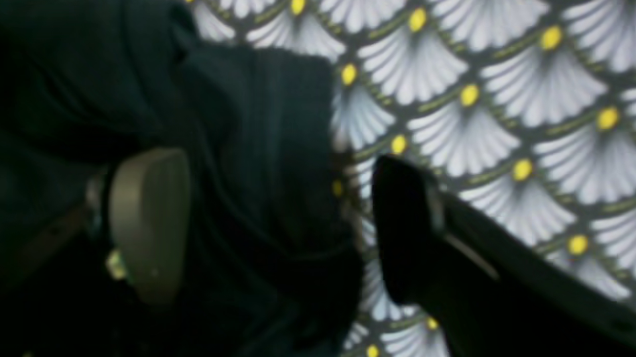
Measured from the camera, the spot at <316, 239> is 0.116 m away.
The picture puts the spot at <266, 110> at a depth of 0.107 m.
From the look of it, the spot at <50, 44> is 0.110 m from the camera.
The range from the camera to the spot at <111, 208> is 0.070 m.
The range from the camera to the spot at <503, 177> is 0.127 m.
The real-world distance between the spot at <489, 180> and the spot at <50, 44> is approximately 0.149 m.
